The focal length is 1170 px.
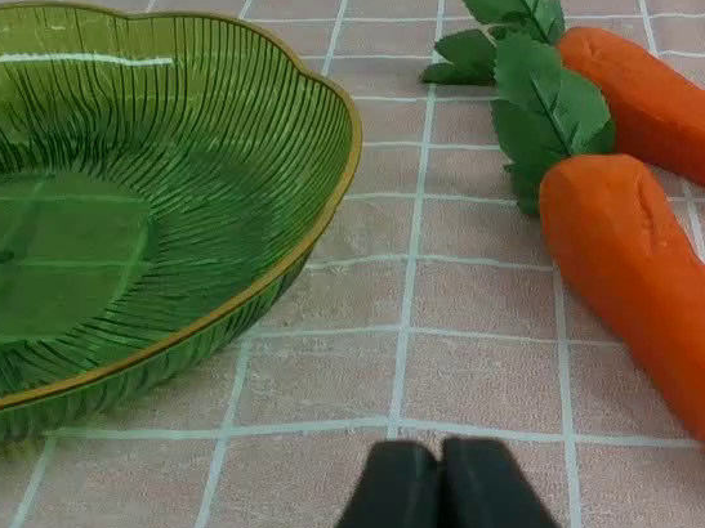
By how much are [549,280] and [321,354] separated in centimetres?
8.1

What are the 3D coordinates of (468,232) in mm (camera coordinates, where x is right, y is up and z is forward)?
(40, 11, 405)

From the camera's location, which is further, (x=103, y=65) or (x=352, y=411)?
(x=103, y=65)

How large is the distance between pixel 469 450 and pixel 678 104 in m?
0.334

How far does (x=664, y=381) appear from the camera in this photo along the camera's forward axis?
320 millimetres

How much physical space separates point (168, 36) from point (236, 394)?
190mm

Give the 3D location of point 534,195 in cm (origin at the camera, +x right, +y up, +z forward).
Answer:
(6.4, 2.4, 40.5)

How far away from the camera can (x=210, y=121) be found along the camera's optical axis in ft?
1.511

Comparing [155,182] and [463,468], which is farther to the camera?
[155,182]

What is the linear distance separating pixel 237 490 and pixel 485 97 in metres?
0.239

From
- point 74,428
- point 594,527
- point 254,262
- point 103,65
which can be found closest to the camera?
point 594,527

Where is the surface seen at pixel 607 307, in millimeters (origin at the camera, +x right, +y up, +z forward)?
(76, -13, 344)

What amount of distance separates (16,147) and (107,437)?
0.569ft

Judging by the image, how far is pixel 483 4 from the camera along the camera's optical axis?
44.8 centimetres

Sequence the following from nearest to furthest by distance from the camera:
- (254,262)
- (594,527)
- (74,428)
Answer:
(594,527) → (74,428) → (254,262)

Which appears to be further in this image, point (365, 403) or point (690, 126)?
point (690, 126)

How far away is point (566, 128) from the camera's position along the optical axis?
0.399m

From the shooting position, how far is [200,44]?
0.468m

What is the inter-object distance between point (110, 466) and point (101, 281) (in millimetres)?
92

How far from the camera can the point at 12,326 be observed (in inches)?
14.95

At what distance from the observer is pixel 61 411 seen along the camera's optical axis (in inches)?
11.95

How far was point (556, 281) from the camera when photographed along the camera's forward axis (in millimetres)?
379

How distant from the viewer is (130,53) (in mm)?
476
